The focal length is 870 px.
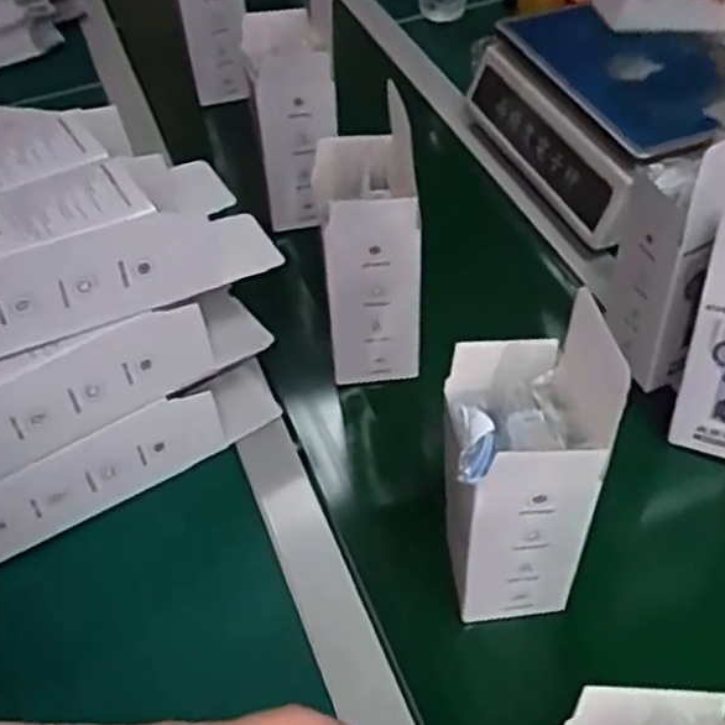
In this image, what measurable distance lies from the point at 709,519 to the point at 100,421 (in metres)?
0.516

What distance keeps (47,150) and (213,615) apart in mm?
375

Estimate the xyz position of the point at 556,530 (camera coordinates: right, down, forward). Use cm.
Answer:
(11.4, 9.9, 50.8)

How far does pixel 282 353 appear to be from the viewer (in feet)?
3.192

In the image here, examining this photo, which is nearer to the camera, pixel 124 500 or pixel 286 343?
pixel 124 500

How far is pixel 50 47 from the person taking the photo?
1.114 metres

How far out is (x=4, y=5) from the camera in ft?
3.497

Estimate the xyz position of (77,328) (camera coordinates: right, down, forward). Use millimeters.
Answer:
(-188, -23, 582)

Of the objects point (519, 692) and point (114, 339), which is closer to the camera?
point (114, 339)

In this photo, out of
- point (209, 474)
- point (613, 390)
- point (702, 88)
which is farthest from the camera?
point (702, 88)

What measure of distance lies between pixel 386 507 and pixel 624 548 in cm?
22.9

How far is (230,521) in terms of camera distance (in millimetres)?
683

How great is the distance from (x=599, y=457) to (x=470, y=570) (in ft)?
0.453

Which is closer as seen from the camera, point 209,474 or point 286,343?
point 209,474

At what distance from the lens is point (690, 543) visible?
772 mm

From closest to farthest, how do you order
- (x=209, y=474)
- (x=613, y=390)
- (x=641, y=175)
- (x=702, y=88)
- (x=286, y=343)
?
(x=613, y=390) < (x=641, y=175) < (x=209, y=474) < (x=702, y=88) < (x=286, y=343)

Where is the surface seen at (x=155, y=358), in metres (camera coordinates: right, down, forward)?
(-0.147, -0.003, 0.625)

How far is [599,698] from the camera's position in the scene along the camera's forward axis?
0.370 meters

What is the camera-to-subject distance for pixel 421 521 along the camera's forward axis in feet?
2.780

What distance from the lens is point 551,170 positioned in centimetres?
82.7

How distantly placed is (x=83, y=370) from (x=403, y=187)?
0.250 m

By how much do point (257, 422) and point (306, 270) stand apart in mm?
249

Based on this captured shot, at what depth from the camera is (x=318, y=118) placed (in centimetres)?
77.3
